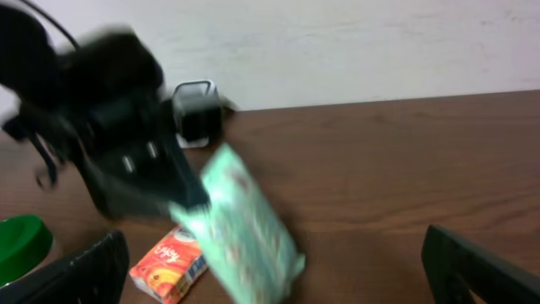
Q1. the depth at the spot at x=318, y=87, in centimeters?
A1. 59 cm

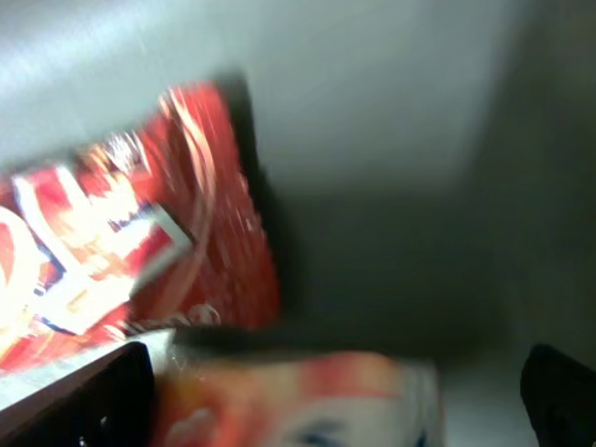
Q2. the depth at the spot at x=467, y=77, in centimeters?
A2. 8 cm

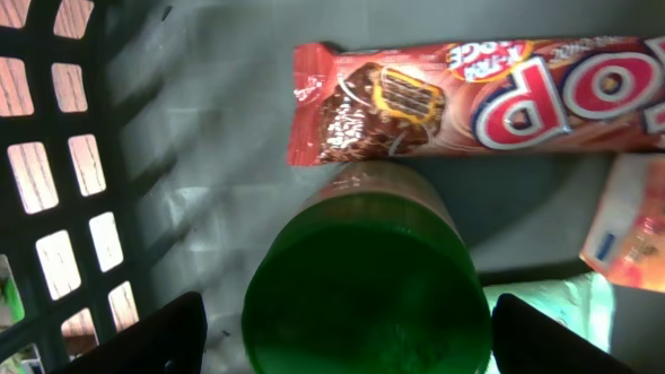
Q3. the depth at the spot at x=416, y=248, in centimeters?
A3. 8 cm

